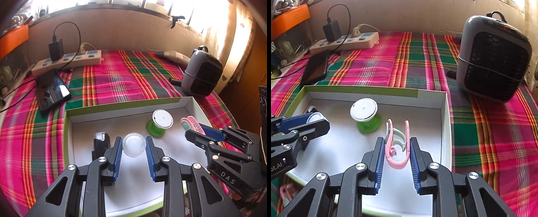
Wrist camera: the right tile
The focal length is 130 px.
Q1. Q: distance between the grey fan located at (494, 59) and the jar located at (316, 116)? Reply in plain English.
A1. 247mm or so.

Q2. Q: distance between the spot at pixel (360, 149) and the spot at pixel (312, 99)? Reply in plain English.
A2. 152mm or so.

Q3. Q: distance between the spot at pixel (329, 74) and the spot at pixel (298, 176)? Reply in plain English.
A3. 221mm or so.

Q4. Q: distance between the spot at pixel (432, 95) and the spot at pixel (336, 154)? Reply in plain English.
A4. 149mm or so.

Q5. How far does the camera sit from the jar located at (316, 116)? Reply in plain English.
A5. Its depth is about 135mm.

Q6. I wonder if the spot at pixel (329, 74) is further away from the camera than the grey fan located at (494, 59). (Y/N)
A6. Y

